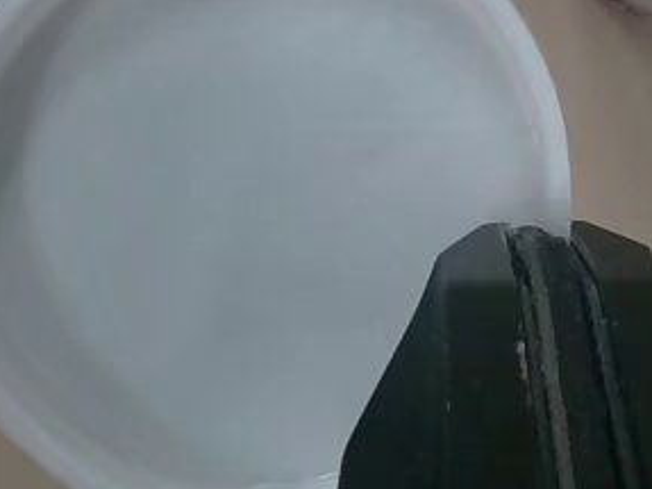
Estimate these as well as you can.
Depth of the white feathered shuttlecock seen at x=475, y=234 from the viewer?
no white feathered shuttlecock in this image
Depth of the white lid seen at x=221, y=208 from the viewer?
about 10.7 centimetres
